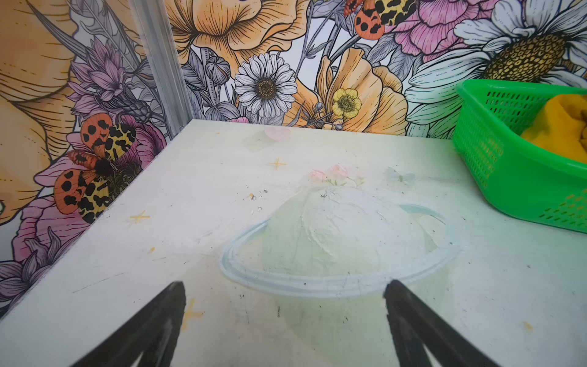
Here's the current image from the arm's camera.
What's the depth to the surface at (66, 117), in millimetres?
About 253 millimetres.
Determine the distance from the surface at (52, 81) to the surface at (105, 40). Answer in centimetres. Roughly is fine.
The distance is about 10 centimetres.
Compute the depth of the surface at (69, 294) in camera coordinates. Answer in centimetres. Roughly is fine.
About 19 centimetres.
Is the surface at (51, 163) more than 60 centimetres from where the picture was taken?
no
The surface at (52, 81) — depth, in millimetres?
Looks like 236 millimetres.
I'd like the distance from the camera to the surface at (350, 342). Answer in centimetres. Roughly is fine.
Roughly 17 centimetres from the viewpoint.
